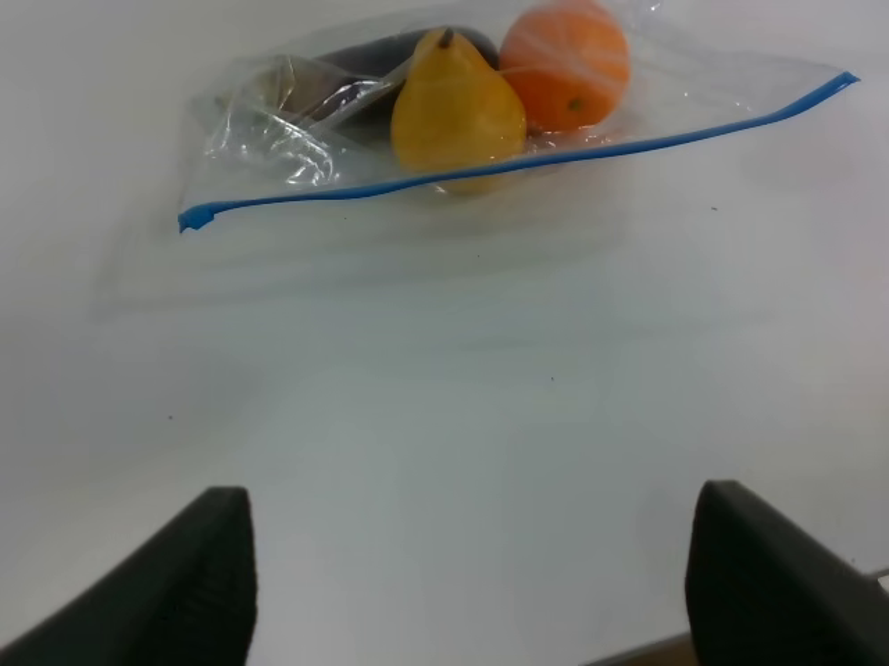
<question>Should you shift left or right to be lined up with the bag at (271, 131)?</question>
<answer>left</answer>
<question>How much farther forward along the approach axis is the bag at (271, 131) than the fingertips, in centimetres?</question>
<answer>40.5</answer>
